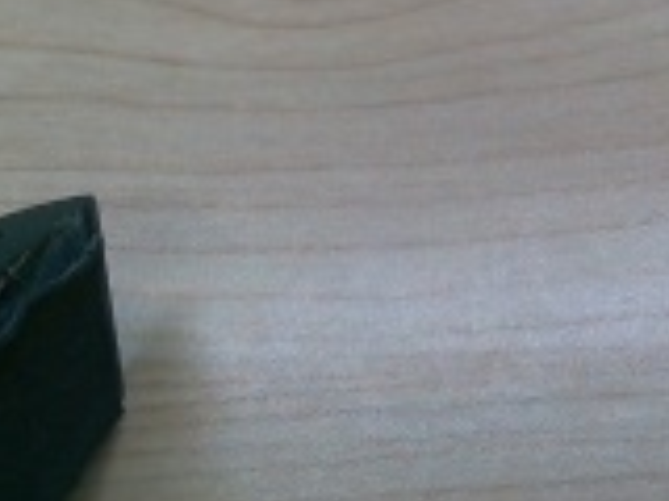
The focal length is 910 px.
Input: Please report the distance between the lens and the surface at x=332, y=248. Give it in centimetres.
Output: Approximately 11.3 cm.
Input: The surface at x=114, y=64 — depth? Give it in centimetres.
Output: Its depth is about 12.9 cm.
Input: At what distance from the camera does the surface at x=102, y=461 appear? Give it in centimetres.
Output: Approximately 10.7 cm.
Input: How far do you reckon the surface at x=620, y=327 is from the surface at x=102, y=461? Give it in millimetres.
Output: Approximately 61 mm.
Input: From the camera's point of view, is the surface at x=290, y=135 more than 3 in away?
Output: yep
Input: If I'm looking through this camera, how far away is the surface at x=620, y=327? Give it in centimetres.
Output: Depth: 10.4 cm.
